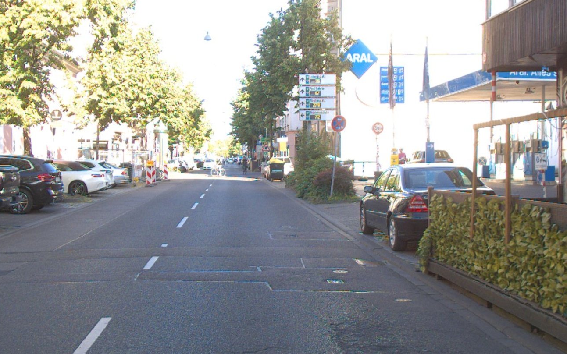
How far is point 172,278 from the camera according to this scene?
9.17 m

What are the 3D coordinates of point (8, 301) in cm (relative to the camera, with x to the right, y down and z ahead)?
(-307, 132, 780)

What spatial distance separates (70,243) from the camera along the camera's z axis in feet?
43.5

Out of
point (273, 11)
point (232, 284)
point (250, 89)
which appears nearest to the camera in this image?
point (232, 284)

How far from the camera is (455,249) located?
8908 millimetres

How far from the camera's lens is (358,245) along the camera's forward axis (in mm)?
13055

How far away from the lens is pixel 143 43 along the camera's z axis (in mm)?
51336

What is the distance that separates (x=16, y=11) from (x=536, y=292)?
1995 cm

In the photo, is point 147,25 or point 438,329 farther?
point 147,25

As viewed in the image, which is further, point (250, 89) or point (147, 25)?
point (250, 89)

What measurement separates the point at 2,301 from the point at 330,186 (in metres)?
18.3

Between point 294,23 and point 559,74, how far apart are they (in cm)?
2119

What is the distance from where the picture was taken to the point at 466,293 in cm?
826

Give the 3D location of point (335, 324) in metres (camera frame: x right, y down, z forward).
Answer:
(0.49, 1.33, 6.74)

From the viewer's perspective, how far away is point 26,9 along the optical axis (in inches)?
878

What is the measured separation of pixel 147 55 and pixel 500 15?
3716 cm

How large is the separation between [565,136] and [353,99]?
1235 inches

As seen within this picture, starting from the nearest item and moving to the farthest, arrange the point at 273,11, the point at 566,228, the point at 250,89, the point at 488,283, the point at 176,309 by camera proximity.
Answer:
1. the point at 566,228
2. the point at 176,309
3. the point at 488,283
4. the point at 273,11
5. the point at 250,89

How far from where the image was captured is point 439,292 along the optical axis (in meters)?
8.54

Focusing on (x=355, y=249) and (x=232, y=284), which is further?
(x=355, y=249)

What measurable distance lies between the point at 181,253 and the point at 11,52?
61.2ft

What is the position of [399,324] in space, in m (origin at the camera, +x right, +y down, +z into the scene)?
(1.12, 1.36, 6.95)

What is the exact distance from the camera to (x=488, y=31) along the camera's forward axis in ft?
58.2
